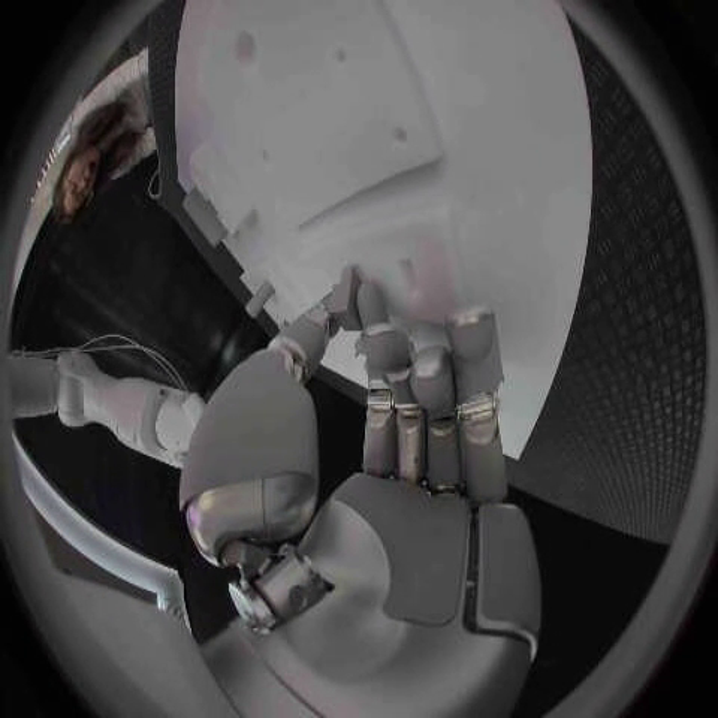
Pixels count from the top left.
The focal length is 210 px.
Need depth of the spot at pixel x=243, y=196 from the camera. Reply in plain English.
The camera sees the spot at pixel x=243, y=196 at a depth of 13.3 centimetres.
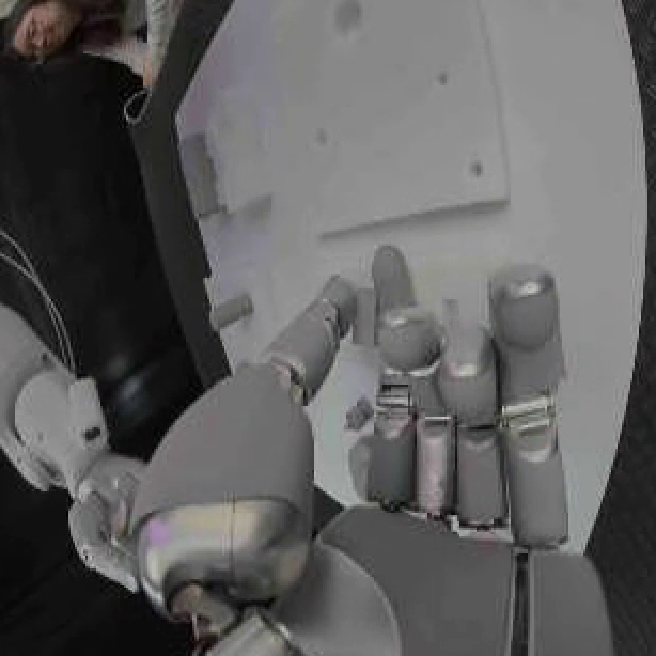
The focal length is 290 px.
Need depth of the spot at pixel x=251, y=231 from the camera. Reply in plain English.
The camera sees the spot at pixel x=251, y=231 at a depth of 23.5 centimetres.
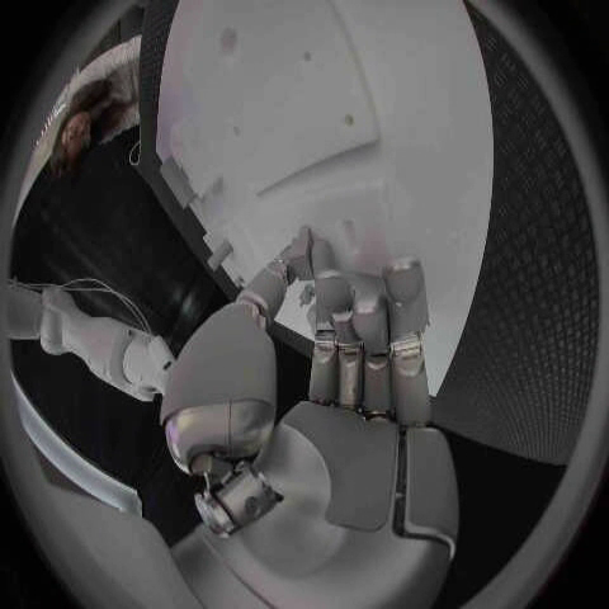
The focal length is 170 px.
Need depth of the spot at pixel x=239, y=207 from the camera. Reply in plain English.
The camera sees the spot at pixel x=239, y=207 at a depth of 16.8 centimetres.
